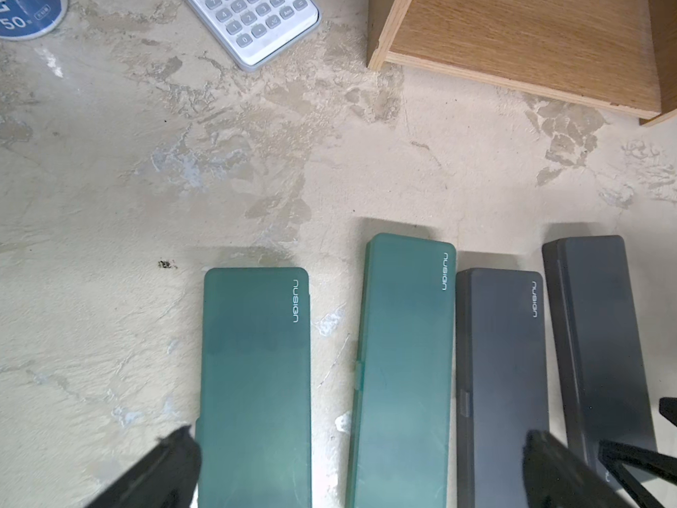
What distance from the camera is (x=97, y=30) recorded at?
0.846 ft

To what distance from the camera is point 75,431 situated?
224 millimetres

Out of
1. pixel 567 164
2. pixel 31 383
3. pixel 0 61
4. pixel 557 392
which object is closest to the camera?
pixel 31 383

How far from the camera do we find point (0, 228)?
0.23 m

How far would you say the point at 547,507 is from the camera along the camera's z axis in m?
0.08

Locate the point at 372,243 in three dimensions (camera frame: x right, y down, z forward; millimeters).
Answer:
(26, -8, 252)

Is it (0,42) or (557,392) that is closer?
(0,42)

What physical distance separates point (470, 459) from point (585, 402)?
109 millimetres

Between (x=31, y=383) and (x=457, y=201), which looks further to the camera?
(x=457, y=201)

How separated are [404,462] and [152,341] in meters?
0.19

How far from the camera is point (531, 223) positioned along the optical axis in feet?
0.99

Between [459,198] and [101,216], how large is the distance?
27.0 cm

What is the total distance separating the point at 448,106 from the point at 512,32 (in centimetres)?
8.7

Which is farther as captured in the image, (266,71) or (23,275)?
(266,71)

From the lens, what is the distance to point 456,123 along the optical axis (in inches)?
11.88

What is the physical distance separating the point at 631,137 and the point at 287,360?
0.40 metres

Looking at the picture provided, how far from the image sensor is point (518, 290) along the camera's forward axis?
26.4 cm

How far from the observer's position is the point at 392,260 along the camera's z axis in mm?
249

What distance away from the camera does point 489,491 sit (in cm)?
23.8

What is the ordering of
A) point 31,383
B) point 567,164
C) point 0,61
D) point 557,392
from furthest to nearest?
point 567,164 → point 557,392 → point 0,61 → point 31,383

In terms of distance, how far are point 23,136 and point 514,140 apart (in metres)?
0.38

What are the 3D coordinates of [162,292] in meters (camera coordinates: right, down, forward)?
(-0.119, 0.024, 0.244)

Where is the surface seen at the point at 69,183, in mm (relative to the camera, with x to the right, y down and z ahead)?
(-178, -44, 242)
